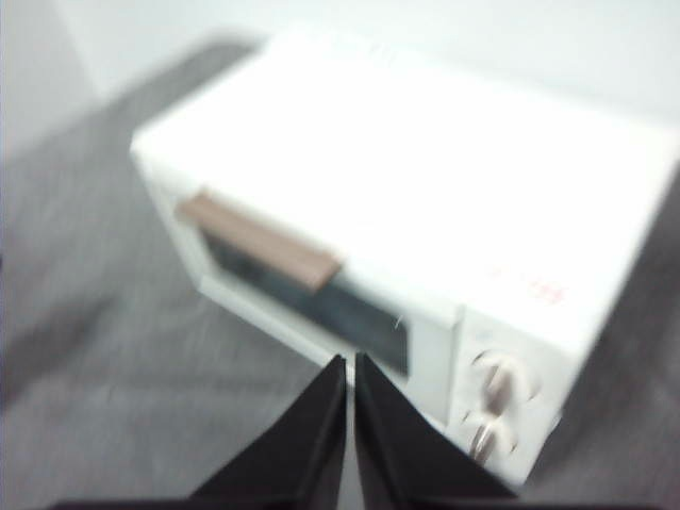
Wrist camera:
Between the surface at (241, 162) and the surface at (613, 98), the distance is 50.7 centimetres.
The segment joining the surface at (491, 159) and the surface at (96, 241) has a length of 52.4 centimetres.
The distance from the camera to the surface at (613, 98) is 60.8 centimetres.
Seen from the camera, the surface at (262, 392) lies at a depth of 45.9 centimetres.
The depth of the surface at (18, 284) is 59.5 centimetres.
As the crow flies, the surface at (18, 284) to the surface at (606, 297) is 63.4 centimetres.
